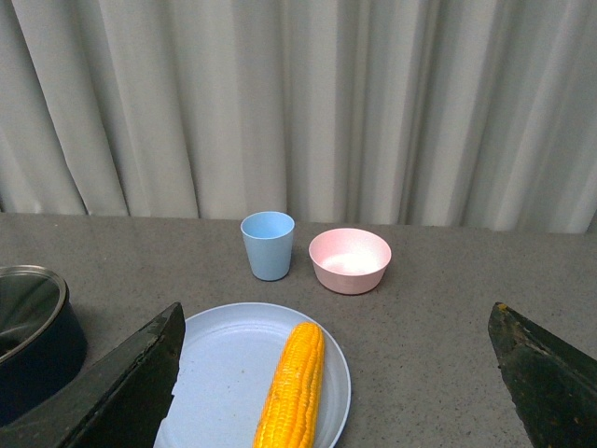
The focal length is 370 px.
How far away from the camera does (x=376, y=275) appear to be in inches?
19.98

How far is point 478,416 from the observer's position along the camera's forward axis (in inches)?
14.39

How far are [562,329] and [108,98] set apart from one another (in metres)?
0.768

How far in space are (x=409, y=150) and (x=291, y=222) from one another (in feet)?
0.874

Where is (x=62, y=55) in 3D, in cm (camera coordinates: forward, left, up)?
(57.3, 36.9, 27.0)

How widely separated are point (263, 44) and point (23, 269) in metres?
0.447

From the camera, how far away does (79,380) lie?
0.070 meters

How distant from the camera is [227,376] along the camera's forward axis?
15.95 inches

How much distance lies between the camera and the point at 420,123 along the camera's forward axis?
25.25 inches

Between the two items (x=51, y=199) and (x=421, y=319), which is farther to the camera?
(x=51, y=199)

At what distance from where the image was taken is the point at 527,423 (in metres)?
0.085

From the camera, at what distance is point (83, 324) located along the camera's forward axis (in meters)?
0.489

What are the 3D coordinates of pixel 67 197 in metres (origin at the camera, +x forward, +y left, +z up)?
(0.732, 0.459, 0.062)

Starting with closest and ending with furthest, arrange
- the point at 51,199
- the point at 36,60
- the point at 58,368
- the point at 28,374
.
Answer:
1. the point at 28,374
2. the point at 58,368
3. the point at 36,60
4. the point at 51,199

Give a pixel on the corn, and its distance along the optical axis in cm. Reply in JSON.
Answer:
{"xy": [294, 385], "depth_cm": 34.2}

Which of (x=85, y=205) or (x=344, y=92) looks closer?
(x=344, y=92)

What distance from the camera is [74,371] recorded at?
42.0cm

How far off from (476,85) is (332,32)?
0.238 meters
